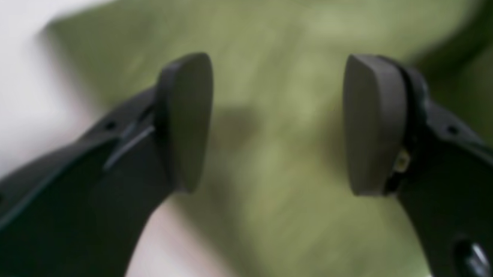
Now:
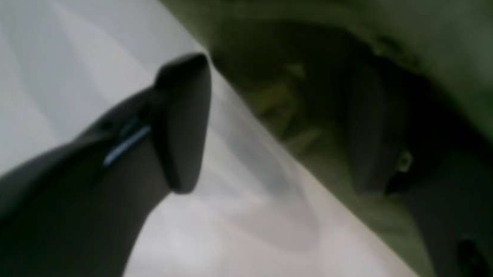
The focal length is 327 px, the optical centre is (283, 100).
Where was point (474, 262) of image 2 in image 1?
on the gripper
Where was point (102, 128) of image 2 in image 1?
on the gripper
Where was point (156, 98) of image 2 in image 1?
on the gripper
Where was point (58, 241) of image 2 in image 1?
on the gripper
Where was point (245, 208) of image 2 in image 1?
out of view
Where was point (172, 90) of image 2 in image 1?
on the gripper
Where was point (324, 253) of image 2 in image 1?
out of view
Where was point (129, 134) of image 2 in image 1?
on the gripper
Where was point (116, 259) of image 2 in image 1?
on the gripper
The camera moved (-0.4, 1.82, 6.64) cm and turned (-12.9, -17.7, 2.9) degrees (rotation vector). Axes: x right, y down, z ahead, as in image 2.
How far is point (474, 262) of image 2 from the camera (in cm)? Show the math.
In image 1: it moves with the camera, so can't triangulate
Depth by eye: about 6.7 cm
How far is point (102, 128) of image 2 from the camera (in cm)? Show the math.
In image 1: it moves with the camera, so can't triangulate
Depth by eye: about 7.5 cm
